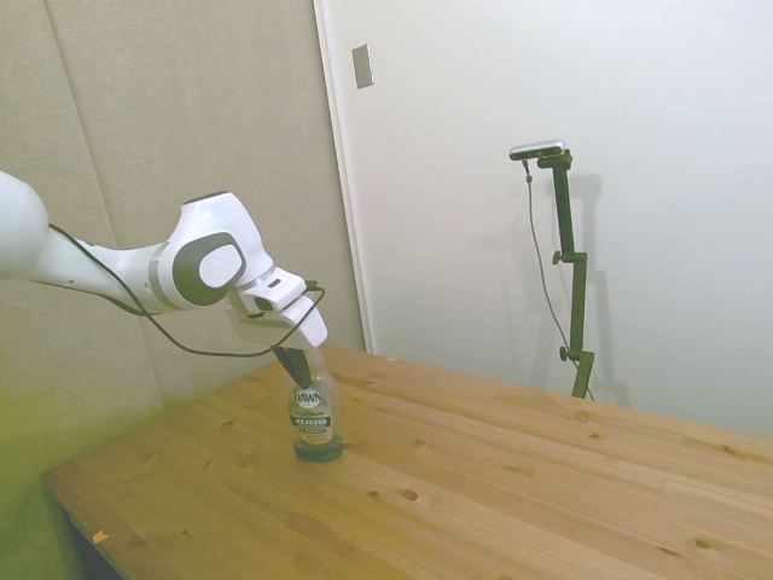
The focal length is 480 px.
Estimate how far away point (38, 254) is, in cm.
47.8
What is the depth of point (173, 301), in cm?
60.2
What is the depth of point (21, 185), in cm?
44.5
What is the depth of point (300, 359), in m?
0.770
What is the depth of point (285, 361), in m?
0.777
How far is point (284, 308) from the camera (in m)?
0.673
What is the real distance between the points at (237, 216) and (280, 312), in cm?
14.5
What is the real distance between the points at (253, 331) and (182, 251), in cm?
22.2
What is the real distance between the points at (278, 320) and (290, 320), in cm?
4.6
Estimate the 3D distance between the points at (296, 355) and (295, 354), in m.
0.004
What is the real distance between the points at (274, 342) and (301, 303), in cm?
10.5
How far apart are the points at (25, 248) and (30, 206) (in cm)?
4.0
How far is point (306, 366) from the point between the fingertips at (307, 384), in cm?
3.9
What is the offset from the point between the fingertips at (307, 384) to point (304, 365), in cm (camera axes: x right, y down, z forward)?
0.0, -3.6, -2.2
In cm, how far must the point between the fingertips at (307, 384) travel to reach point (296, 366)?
5.3
